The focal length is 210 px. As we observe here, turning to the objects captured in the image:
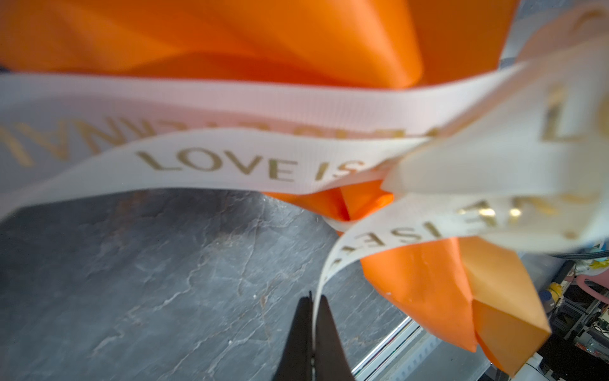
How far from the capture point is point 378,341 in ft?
0.754

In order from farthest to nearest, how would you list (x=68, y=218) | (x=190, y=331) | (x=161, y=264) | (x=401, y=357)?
(x=401, y=357) → (x=190, y=331) → (x=161, y=264) → (x=68, y=218)

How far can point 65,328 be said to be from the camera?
91 millimetres

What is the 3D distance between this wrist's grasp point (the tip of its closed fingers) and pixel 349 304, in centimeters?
10.1

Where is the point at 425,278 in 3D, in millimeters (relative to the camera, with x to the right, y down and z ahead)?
(54, 39, 98)

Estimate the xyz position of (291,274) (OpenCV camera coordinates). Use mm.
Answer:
(-11, 52, 138)

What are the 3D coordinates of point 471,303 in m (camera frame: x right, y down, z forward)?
(0.073, 0.048, 0.096)

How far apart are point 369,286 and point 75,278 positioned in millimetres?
182

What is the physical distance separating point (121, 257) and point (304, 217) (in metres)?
0.086

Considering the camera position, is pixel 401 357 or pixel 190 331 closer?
pixel 190 331

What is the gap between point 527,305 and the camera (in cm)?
8.7

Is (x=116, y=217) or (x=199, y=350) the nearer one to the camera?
(x=116, y=217)

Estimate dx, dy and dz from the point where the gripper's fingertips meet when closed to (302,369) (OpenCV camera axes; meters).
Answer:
(-0.001, -0.004, -0.035)

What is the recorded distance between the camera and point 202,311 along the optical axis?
118 mm

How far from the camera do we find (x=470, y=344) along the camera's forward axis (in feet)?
0.380

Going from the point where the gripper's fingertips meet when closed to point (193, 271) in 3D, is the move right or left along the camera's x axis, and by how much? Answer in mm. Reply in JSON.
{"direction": "left", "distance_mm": 57}

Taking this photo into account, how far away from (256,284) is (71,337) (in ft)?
0.266

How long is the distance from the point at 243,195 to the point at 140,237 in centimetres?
4.5

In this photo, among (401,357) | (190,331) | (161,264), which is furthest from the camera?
(401,357)

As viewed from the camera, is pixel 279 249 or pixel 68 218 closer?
pixel 68 218

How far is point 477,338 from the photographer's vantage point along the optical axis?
4.46 inches

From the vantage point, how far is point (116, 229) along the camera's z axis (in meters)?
0.087

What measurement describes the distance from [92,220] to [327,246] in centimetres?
11.6

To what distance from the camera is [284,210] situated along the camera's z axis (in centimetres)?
11.9

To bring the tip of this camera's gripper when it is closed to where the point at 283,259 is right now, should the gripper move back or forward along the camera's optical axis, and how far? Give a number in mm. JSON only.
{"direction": "forward", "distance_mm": 37}

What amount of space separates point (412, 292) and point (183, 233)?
0.369ft

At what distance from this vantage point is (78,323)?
0.304 ft
